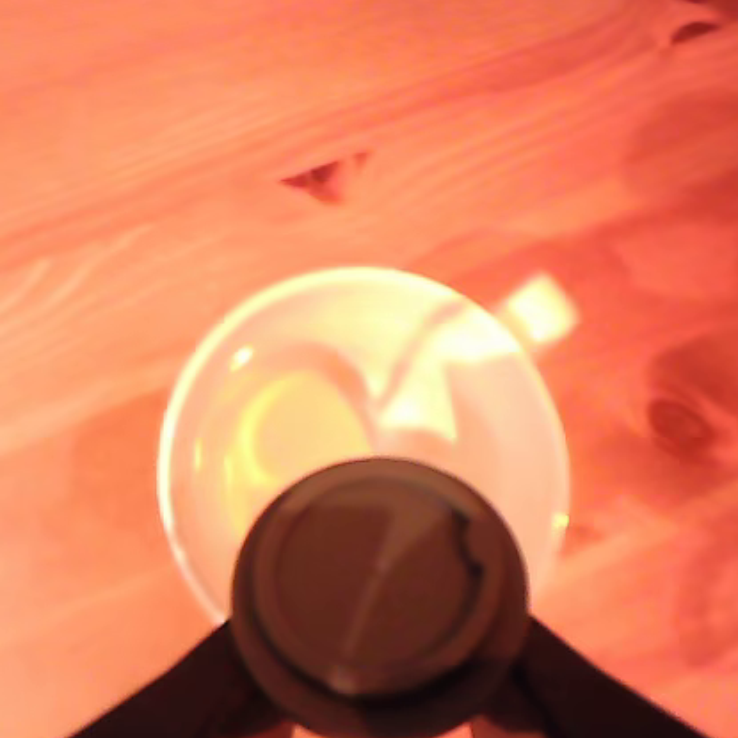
estimated depth of the dark round coffee capsule (inches) = 3.8
width of the dark round coffee capsule (inches) = 1.4
